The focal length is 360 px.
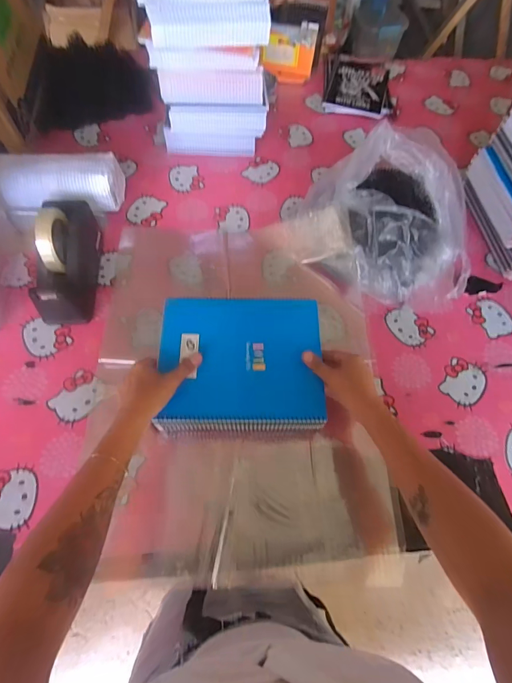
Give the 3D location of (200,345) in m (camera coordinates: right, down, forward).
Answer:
(-0.089, 0.007, 0.582)

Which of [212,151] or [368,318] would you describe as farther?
[212,151]

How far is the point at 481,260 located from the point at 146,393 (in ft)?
2.406

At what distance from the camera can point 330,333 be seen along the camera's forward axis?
2.201 ft

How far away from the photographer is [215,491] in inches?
21.32

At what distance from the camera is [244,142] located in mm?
821

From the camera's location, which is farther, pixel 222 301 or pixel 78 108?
pixel 78 108

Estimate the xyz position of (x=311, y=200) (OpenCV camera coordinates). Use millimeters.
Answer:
(106, -272, 701)

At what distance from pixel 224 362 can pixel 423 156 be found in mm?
505

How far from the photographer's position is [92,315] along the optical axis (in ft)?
2.102

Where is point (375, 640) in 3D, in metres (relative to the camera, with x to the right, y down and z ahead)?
(0.411, 1.028, 1.249)

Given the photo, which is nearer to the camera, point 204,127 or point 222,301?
point 222,301

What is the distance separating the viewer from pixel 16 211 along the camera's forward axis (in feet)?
2.267

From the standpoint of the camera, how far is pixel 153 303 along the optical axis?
672 mm

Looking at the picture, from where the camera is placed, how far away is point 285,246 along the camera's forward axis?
743mm

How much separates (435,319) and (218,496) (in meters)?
0.500

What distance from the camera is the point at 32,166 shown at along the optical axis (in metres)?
0.674

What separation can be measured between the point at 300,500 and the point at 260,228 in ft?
1.724

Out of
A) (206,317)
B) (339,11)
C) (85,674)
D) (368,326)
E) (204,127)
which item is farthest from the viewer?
(339,11)

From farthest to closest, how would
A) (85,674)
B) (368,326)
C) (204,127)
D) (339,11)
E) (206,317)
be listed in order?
(339,11), (85,674), (204,127), (368,326), (206,317)

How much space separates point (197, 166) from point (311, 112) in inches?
14.39

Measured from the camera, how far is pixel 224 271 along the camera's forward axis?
2.306 feet
